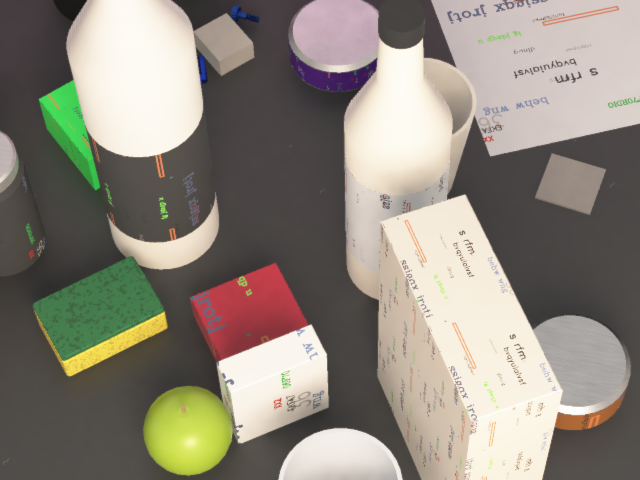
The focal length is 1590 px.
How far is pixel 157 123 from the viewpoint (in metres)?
1.11

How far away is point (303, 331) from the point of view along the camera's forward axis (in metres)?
1.14

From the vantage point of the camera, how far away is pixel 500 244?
1278 mm

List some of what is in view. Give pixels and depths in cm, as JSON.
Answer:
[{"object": "sponge", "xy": [100, 315], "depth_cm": 121.4}, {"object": "box", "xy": [460, 351], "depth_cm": 97.8}]

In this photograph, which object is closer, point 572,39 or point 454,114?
point 454,114

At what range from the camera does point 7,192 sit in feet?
3.90

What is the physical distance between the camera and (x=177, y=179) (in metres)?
1.18

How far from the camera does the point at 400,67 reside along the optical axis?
103.9 centimetres

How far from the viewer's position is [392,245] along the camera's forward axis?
102.0cm

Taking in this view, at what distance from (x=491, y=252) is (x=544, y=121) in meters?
0.35

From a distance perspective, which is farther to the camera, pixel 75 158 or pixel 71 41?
pixel 75 158

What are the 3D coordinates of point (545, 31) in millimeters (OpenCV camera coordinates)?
(197, -183, 1394)

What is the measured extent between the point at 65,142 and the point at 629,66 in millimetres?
485

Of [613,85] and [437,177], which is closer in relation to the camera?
[437,177]

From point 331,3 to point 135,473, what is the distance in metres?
0.45

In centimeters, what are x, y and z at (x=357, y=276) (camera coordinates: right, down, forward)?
(2.9, 2.9, 124.5)

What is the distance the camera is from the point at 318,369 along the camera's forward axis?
1.15 metres

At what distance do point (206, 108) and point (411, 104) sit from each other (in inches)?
13.00
